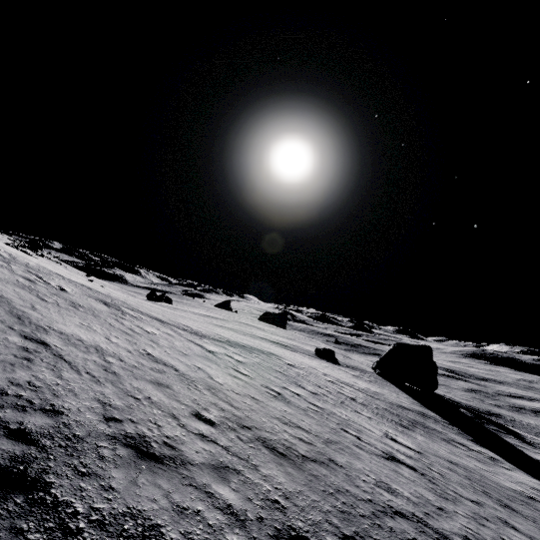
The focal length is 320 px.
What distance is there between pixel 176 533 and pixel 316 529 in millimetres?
3193

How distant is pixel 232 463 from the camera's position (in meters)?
7.96

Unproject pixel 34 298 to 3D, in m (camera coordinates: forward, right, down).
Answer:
(14.07, -10.45, 1.34)

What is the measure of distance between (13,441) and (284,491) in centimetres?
582

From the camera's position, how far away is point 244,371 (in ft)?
55.6

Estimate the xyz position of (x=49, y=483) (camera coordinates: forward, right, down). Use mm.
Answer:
(5301, -3662, 3564)

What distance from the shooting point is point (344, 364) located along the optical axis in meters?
43.7

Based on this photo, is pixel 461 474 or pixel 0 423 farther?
pixel 461 474

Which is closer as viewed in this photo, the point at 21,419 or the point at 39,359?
the point at 21,419

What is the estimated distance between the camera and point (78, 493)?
5334 mm

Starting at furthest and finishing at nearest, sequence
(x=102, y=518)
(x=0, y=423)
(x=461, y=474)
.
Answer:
1. (x=461, y=474)
2. (x=0, y=423)
3. (x=102, y=518)

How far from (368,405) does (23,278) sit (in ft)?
71.5

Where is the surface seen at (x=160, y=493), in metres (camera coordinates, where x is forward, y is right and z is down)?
(6.05, -2.08, 4.24)

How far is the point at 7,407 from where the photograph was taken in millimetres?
6646

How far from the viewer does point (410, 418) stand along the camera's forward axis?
914 inches

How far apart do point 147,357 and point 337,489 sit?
27.1 ft

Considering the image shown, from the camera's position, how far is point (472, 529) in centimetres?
976

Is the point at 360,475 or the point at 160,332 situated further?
the point at 160,332

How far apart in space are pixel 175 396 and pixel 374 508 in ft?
21.4

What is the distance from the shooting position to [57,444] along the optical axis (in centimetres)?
621

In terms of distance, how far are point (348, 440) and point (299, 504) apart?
20.1 ft

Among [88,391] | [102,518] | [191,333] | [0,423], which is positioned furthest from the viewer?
[191,333]

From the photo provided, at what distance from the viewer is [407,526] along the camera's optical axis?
8.45 m
